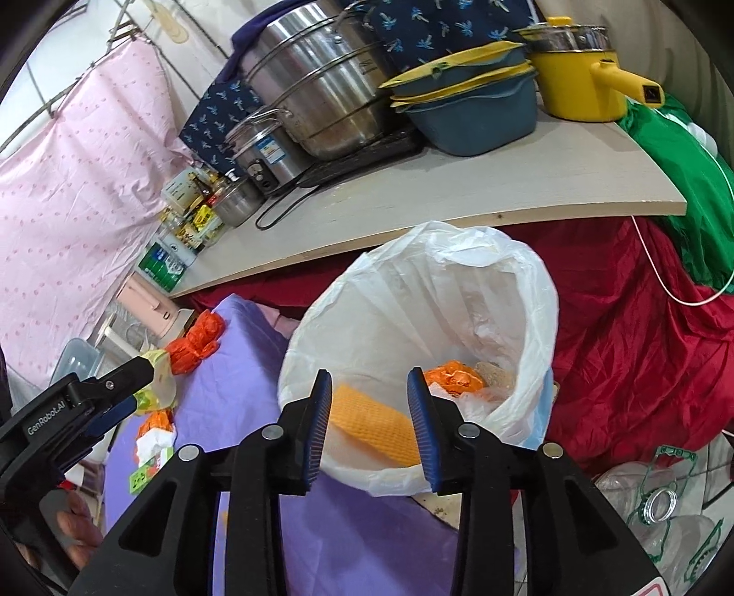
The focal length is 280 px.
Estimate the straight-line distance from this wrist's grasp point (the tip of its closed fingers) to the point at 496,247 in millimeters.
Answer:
176

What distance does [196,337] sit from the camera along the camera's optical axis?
0.444 meters

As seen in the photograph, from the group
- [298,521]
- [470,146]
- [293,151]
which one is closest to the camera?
[298,521]

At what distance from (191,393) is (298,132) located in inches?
20.66

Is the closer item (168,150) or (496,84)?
(496,84)

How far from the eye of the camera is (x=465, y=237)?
25.8cm

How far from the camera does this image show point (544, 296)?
0.558 feet

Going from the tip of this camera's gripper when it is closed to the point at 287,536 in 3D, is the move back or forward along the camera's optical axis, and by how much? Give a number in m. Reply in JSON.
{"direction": "forward", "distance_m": 0.054}

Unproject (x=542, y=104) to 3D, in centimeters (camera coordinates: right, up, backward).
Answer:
(32.8, 38.8, -35.8)

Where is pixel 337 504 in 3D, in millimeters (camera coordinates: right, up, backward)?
(-26, -166, -198)

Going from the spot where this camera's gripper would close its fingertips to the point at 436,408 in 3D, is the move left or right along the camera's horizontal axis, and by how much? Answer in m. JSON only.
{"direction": "right", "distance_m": 0.022}

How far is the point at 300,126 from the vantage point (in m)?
0.447

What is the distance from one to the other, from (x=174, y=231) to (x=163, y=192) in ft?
0.862

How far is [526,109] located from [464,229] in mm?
231

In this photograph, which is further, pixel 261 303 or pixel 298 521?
pixel 261 303

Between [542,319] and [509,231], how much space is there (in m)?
0.130

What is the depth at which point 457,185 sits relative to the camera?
314 mm

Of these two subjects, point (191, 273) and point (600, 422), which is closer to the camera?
point (600, 422)

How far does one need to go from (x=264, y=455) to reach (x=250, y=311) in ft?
1.743

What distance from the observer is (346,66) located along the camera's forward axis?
35.5 cm

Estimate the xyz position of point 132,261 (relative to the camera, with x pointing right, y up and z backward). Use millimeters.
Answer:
(-987, 196, -870)

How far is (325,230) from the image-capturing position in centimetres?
41.8

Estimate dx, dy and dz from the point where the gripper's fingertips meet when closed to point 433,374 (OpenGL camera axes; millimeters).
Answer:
(89, -56, -254)

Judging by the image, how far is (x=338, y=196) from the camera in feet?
1.614

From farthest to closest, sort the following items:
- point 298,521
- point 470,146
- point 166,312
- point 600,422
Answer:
point 166,312, point 600,422, point 470,146, point 298,521

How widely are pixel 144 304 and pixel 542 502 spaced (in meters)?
1.091

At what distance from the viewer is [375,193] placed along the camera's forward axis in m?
0.413
